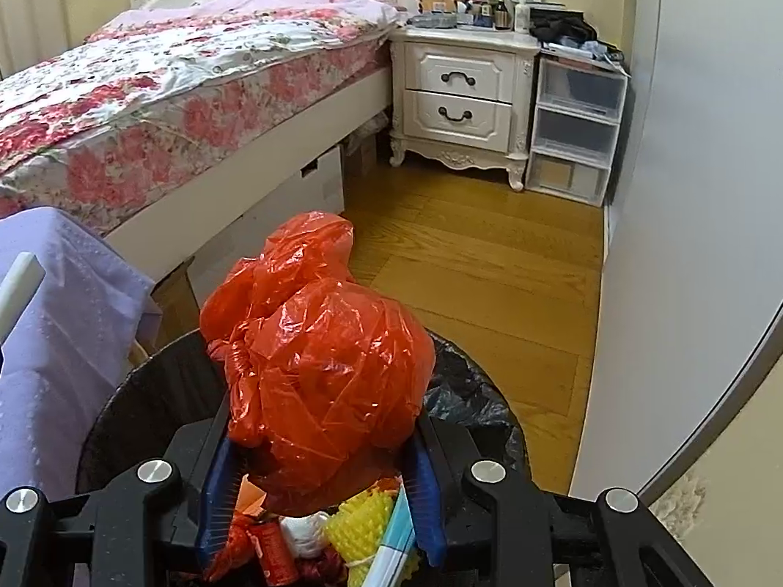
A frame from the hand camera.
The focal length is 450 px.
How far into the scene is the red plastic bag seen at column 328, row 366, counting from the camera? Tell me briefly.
The depth is 9.0 cm.
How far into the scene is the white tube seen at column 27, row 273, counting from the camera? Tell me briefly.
The depth is 17.0 cm.
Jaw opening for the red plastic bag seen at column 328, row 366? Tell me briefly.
About 4.4 cm.
